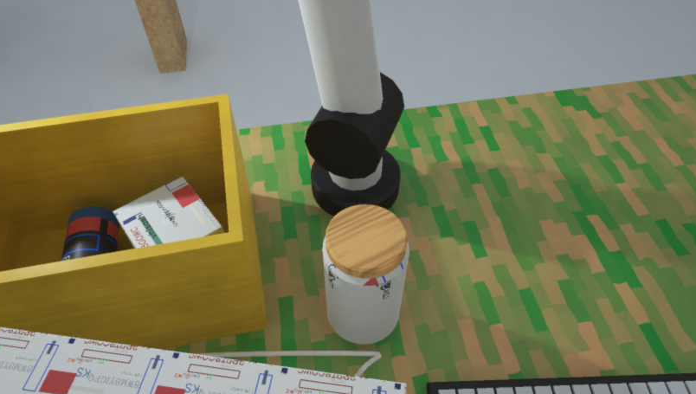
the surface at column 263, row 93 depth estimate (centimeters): 204.1
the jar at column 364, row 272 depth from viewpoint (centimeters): 43.9
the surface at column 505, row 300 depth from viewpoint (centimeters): 58.5
